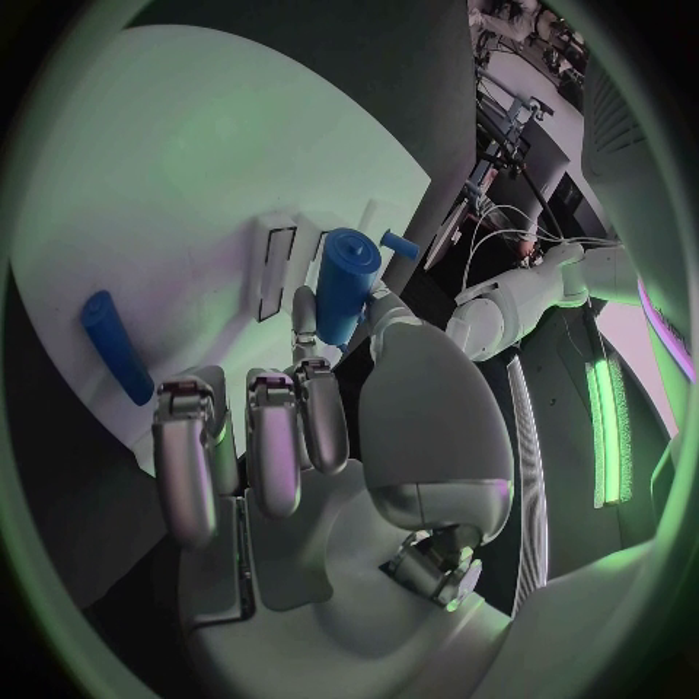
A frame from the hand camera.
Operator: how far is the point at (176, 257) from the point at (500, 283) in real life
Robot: Around 42.3 centimetres.
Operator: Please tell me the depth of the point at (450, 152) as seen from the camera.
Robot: Around 23.4 centimetres.
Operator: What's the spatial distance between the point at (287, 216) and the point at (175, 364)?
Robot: Around 9.9 centimetres.
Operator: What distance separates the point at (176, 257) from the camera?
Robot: Around 6.3 centimetres.
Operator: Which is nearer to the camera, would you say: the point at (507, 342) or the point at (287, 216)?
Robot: The point at (287, 216).
